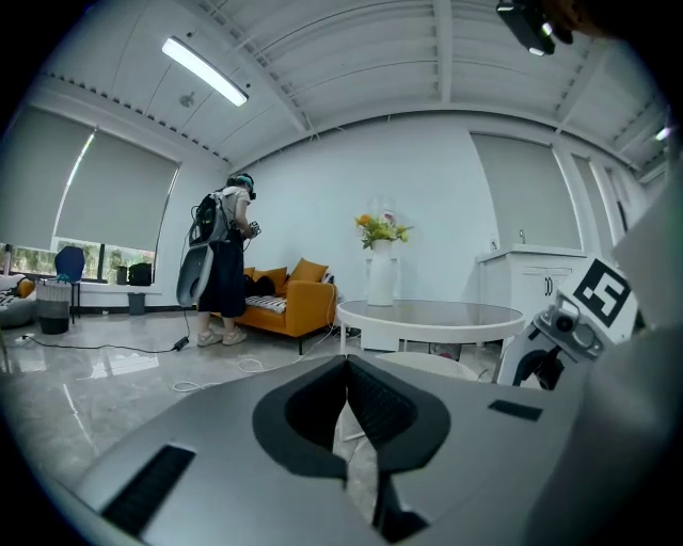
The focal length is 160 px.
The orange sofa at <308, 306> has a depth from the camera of 121 cm.
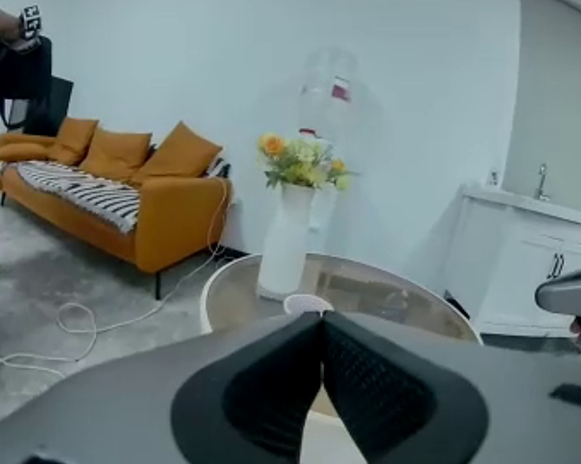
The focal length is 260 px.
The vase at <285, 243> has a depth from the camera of 55 cm.
